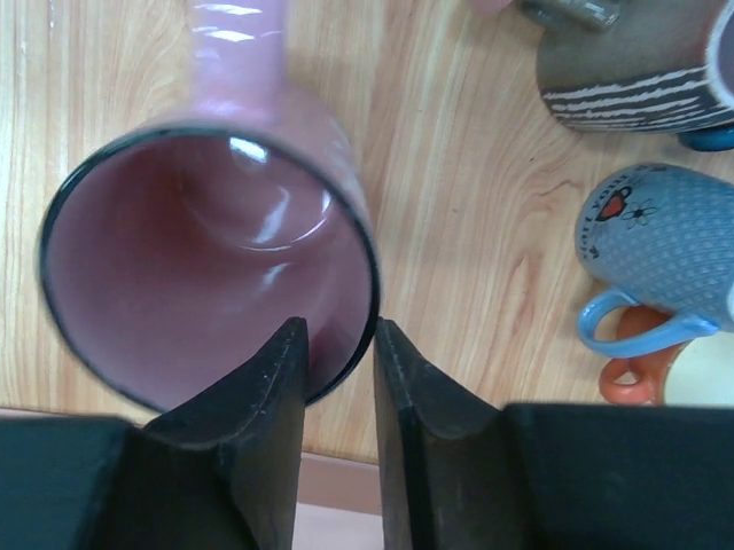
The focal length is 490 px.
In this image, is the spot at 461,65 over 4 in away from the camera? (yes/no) yes
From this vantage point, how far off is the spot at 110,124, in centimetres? about 21.3 cm
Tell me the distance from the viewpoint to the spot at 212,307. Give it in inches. about 6.8 in
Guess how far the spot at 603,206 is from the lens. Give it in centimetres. about 25.1 cm
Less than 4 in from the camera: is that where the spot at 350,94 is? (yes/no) no
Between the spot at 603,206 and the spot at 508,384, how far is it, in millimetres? about 115 mm
